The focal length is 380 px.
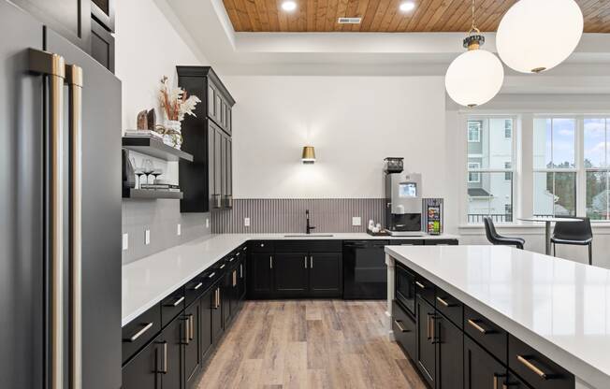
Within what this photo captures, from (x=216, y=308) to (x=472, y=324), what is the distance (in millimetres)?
2087

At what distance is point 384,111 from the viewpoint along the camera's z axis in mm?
5594

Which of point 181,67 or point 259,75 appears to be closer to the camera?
point 181,67

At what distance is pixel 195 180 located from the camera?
407 cm

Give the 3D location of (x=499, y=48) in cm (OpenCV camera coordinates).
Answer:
(101, -77, 197)

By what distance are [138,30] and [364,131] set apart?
11.1 feet

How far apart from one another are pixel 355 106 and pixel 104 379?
16.3 feet

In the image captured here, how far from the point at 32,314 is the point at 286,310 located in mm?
3834

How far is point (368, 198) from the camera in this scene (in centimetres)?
557

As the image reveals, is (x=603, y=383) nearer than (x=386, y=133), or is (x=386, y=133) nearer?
(x=603, y=383)

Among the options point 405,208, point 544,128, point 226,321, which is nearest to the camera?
point 226,321

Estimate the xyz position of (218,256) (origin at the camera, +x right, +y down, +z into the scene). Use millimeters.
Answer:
(-740, 532, 3229)

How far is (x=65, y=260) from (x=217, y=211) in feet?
15.1

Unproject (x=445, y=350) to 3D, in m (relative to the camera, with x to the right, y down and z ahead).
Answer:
(0.82, 0.91, 2.21)

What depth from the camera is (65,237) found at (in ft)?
3.09

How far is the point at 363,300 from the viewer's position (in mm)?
4918

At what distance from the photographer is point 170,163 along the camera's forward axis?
151 inches

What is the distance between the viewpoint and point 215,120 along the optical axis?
14.4ft

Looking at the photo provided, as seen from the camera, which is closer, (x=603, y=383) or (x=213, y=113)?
(x=603, y=383)

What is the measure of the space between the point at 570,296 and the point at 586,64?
565 cm

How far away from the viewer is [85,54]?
1.06 m

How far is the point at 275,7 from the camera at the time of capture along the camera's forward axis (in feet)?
14.5

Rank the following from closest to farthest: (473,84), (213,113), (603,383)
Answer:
(603,383) → (473,84) → (213,113)
